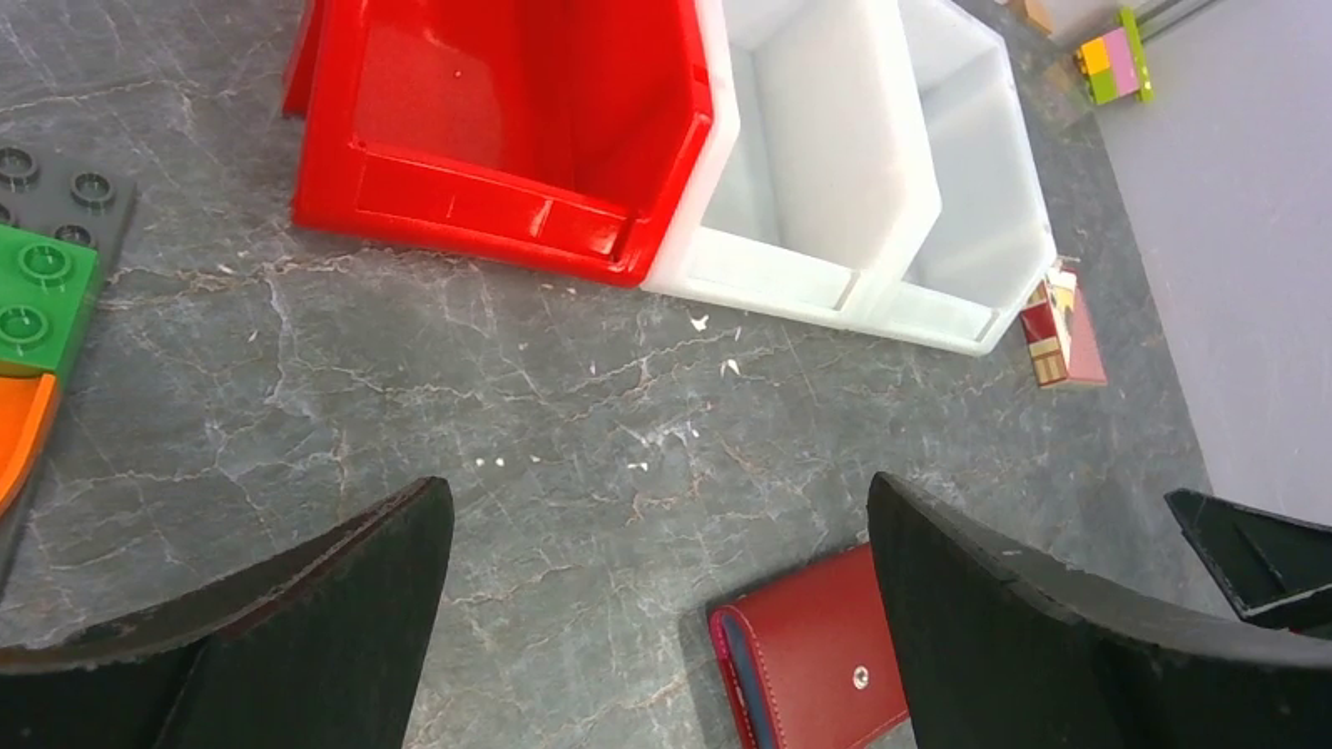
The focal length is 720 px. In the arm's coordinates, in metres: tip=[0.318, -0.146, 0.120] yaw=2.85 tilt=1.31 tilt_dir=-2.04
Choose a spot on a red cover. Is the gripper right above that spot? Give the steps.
Red cover: pixel (809, 617)
Spot straight below the gripper: (465, 564)
Gap right in the picture ≈ 0.136 m
Gap up in the picture ≈ -0.011 m
Picture right, in the arm's axes = (cos(yaw), sin(yaw)) = (cos(2.85), sin(2.85)) = (-0.958, 0.287)
Picture up, in the arm's axes = (-sin(yaw), cos(yaw)) = (-0.287, -0.958)
Move = gap right × picture right + gap up × picture up = 0.136 × (-0.958, 0.287) + (-0.011) × (-0.287, -0.958) = (-0.127, 0.050) m
Target = tip + move = (0.318, -0.146) + (-0.127, 0.050) = (0.191, -0.096) m
Distance to move = √((-0.127)² + 0.050²) = 0.136 m
Lined up (within 0.02 m)? 0.136 ≥ 0.02, so no
